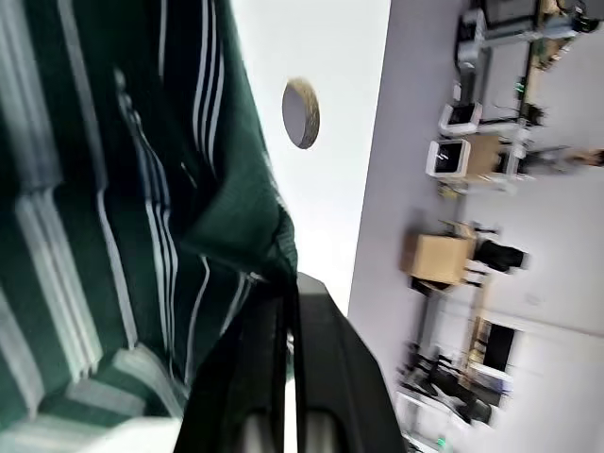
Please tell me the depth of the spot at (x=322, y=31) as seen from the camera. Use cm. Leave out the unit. 27.4
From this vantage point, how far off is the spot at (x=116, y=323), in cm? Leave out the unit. 14.4
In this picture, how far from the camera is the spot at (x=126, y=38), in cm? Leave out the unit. 12.1
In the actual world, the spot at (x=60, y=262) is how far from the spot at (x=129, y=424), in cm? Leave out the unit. 9.4
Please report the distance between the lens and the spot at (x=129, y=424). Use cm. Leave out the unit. 15.4
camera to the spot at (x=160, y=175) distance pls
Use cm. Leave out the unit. 13.2
